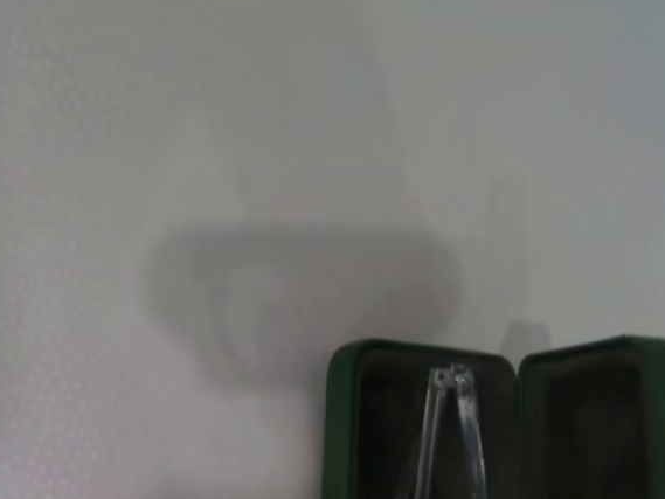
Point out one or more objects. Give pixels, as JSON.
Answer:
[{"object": "case", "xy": [350, 437]}, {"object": "clear glasses", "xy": [428, 437]}]

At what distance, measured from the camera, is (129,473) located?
7.09 inches

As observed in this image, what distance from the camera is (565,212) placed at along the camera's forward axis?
0.938ft

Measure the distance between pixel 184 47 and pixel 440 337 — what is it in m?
0.123

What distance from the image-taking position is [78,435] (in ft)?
0.579

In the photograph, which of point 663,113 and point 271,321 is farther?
point 663,113

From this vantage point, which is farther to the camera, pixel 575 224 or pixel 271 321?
pixel 575 224

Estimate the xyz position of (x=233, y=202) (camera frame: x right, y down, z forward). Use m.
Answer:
(-0.030, -0.014, 0.211)

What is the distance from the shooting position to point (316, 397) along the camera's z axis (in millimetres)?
210

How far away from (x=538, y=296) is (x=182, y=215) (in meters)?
0.139

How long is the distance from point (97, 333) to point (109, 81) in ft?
0.235

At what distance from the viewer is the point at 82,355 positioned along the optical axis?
7.13 inches

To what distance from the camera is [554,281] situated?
0.900 feet

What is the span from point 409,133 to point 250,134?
0.061 m

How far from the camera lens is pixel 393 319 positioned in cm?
22.9

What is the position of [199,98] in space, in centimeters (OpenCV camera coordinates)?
(-4.0, -4.5, 21.4)

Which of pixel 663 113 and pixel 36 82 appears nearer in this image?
pixel 36 82

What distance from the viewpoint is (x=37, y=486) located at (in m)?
0.170
